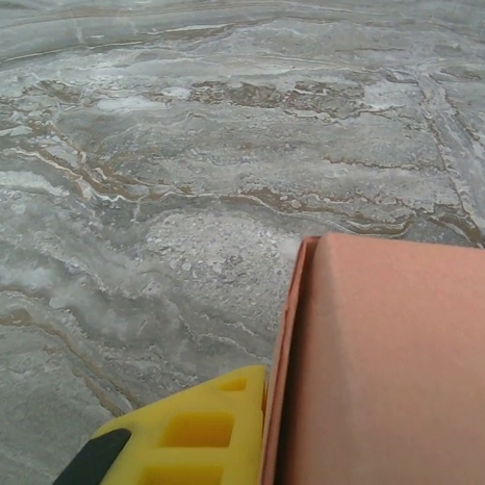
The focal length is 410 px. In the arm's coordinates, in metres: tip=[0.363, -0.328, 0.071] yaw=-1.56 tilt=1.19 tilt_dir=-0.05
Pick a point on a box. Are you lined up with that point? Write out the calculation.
Box: at (433, 364)
Going straight down, the gripper lands at: (250, 451)
Error right in the picture ~ 0.016 m
Error up in the picture ~ -0.012 m (measured parallel to the ground, though from here the point appears above the landing spot)
Picture right, in the arm's axes = (cos(yaw), sin(yaw)) = (cos(-1.56), sin(-1.56)) = (0.011, -1.000)
Picture up, in the arm's axes = (-sin(yaw), cos(yaw)) = (1.000, 0.011)
Move = error right * picture right + error up * picture up = 0.016 * (0.011, -1.000) + (-0.012) * (1.000, 0.011) = (-0.012, -0.016) m
New position = tip + move = (0.363, -0.328) + (-0.012, -0.016) = (0.351, -0.344) m
Distance to move = sqrt((-0.012)**2 + (-0.016)**2) = 0.02000 m
Lined up (within 0.02 m)? 0.02000 >= 0.02, so no
